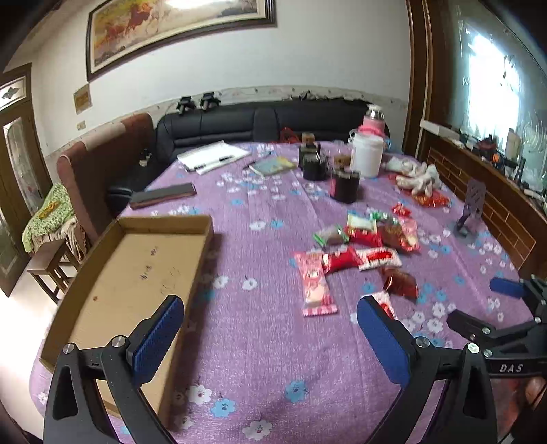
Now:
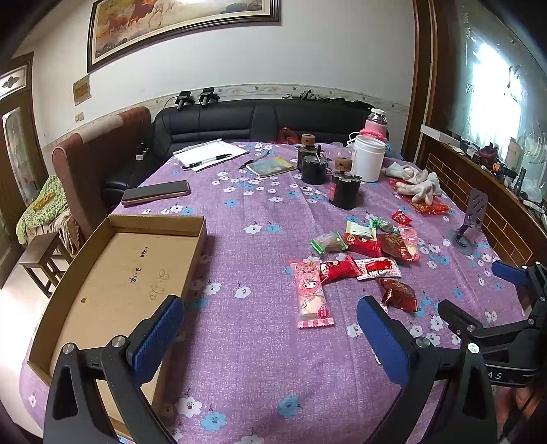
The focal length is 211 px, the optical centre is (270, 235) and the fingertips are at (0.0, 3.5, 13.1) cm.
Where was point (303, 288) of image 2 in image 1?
[307, 278]
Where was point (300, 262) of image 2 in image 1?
[303, 254]
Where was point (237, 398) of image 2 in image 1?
[246, 384]
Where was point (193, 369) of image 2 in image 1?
[203, 357]
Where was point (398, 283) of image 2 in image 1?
[398, 271]
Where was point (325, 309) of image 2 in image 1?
[329, 296]
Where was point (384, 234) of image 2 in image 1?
[384, 226]
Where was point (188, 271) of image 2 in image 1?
[197, 266]
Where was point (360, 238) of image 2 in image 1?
[360, 230]
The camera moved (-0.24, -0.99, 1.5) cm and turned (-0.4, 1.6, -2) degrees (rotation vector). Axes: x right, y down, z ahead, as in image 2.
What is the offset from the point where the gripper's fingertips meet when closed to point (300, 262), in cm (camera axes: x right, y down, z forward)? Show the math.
Match in image 1: (303, 254)
Lens distortion: small
Without the rotation = (303, 254) rotated by (0.4, -1.6, 2) degrees = (296, 253)
Disparity in y = 253 − 262 = -9 px, too small to triangulate
Depth ≈ 27.4 cm
Right of the camera = (x − centre x) × depth / focal length = (300 − 270) × 27.4 / 211 = 3.9 cm
Down from the camera = (y − centre y) × depth / focal length = (262 − 235) × 27.4 / 211 = 3.5 cm
Offset = (right, down, depth) − fingertips = (3.9, 3.5, 27.4) − (0.0, 3.5, 13.1) = (3.9, 0.0, 14.3) cm
Between the fingers? no
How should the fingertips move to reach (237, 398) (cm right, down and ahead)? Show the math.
Match in image 1: (246, 384)
Lens distortion: too large to triangulate
Depth ≈ 15.2 cm
Right of the camera ≈ -3.1 cm
Down from the camera ≈ 15.4 cm
Offset = (right, down, depth) − fingertips = (-3.1, 15.4, 15.2) − (0.0, 3.5, 13.1) = (-3.1, 11.9, 2.1) cm
Between the fingers? no
